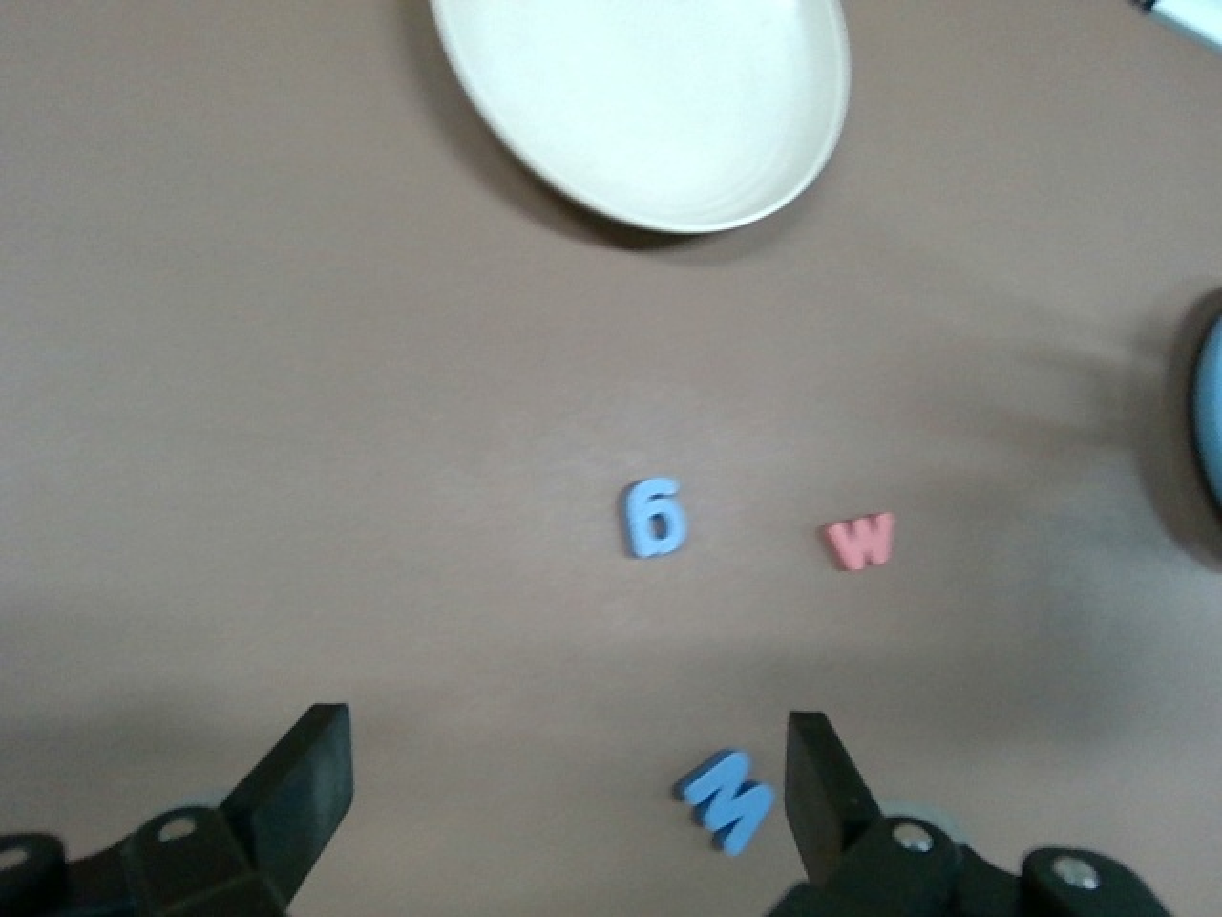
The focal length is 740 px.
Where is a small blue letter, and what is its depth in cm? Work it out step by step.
Pixel: (655, 524)
Edge pixels: (647, 479), (662, 554)
Size in pixels = sqrt((662 - 647)^2 + (554 - 479)^2) = 76 px
Physical size: about 3.3 cm
Distance from the camera = focal length * physical size / size in pixels = 740 * 3.3 / 76 = 32.1 cm
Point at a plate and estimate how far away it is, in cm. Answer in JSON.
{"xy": [680, 115], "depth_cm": 34.7}
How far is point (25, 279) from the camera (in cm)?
24.9
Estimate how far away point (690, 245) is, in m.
0.347
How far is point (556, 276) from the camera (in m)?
0.320
